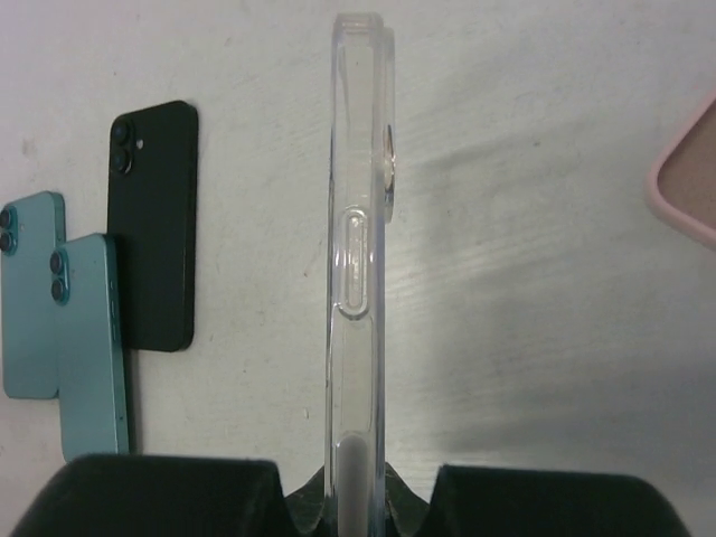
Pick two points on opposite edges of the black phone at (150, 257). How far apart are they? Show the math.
Actual span ≈ 13.2 cm
Edge pixels: (149, 349), (154, 106)
Span in the image = √((154 - 149)² + (349 - 106)²) = 243 px
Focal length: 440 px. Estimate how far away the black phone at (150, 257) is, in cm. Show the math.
Depth = focal length · actual span / span in the image = 440 · 13.2 / 243 = 23.9 cm
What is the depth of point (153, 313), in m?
0.242
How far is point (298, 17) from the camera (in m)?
0.178
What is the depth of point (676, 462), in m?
0.152
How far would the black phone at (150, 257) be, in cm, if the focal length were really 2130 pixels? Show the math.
Depth = focal length · actual span / span in the image = 2130 · 13.2 / 243 = 115.7 cm
